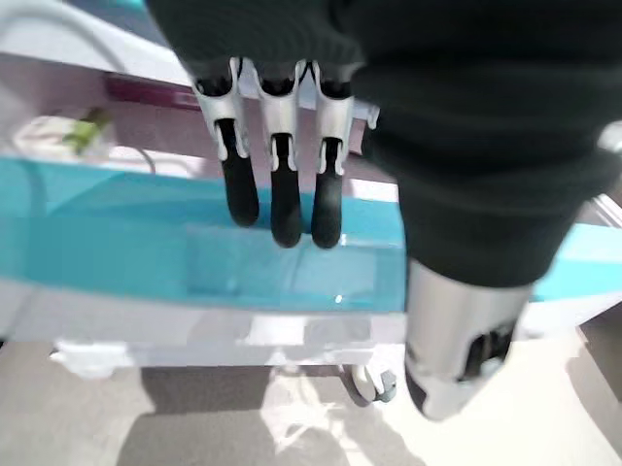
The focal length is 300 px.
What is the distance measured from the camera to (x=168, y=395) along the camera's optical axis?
57.1 centimetres

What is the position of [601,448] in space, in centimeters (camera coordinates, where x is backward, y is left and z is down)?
(-68.9, -68.3, 44.2)

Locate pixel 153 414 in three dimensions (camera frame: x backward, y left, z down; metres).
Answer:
(-0.549, 0.279, 0.286)

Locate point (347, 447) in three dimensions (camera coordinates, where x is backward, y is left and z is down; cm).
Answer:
(-58.1, -8.0, 36.7)

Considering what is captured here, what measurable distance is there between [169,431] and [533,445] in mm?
760

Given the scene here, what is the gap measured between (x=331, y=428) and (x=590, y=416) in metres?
0.670

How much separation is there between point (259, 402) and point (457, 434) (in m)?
0.425

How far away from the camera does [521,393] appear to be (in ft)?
2.437

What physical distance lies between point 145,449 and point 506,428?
0.744 m

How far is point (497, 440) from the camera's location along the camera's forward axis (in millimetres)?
651

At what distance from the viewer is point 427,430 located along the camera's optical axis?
24.92 inches

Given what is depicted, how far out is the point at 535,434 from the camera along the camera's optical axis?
0.679 meters

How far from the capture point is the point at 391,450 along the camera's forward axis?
59.3cm

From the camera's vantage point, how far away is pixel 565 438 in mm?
687

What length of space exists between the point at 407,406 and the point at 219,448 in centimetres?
39.7

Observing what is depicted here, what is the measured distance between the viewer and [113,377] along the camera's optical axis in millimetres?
571

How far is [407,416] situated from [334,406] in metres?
0.162

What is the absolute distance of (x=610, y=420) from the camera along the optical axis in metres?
0.745
